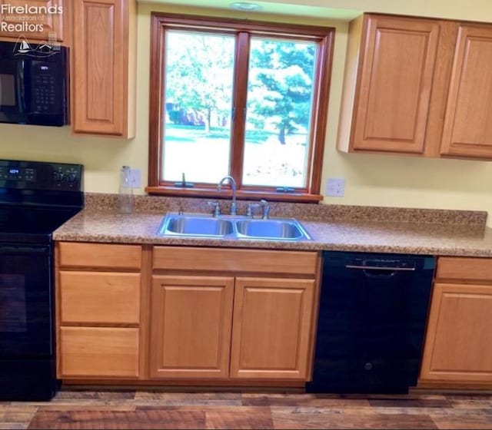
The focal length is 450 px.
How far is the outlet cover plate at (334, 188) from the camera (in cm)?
281.1
